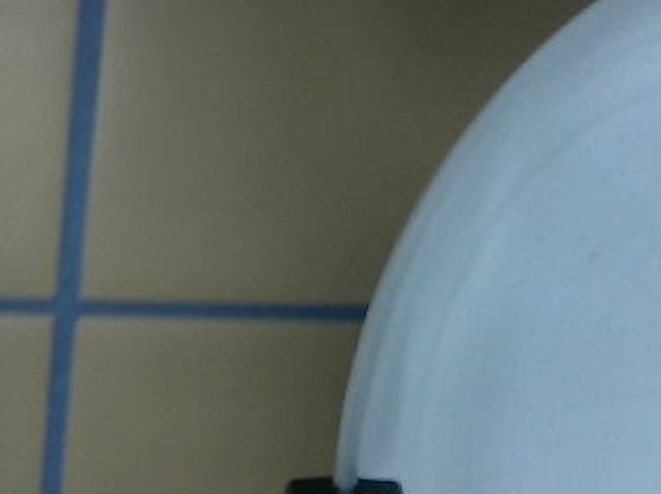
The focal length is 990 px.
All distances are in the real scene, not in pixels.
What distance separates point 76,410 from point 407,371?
0.28 meters

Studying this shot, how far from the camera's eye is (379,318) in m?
0.19

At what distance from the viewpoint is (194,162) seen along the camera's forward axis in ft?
1.27

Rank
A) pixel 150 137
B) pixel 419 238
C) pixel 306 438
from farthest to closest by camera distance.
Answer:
1. pixel 306 438
2. pixel 150 137
3. pixel 419 238

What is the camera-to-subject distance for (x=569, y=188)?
0.20 metres

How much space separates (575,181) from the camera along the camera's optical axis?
19.7cm

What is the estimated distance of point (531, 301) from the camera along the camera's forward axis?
20.0 cm

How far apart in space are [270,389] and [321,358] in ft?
0.09

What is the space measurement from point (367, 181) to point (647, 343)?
0.21m

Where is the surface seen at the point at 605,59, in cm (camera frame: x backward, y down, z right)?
(-18.8, -3.6, 5.2)

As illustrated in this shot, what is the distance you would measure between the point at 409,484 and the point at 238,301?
0.24m

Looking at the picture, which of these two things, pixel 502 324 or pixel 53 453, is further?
pixel 53 453

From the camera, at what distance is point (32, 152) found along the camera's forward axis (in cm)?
36.9

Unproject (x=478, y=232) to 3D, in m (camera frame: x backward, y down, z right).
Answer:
(-0.194, -0.003, 0.029)

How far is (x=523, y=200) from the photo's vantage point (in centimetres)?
19.6

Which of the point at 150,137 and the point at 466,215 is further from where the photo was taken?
the point at 150,137

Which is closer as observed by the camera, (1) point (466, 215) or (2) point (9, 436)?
(1) point (466, 215)

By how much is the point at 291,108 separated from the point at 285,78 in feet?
0.04

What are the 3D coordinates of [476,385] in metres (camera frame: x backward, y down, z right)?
(-0.200, 0.028, 0.029)

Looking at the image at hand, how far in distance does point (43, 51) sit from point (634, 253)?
23.3 cm

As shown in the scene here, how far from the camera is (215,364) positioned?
44.0 centimetres

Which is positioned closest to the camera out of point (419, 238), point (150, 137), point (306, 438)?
point (419, 238)

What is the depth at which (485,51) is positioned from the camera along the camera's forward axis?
1.281 ft
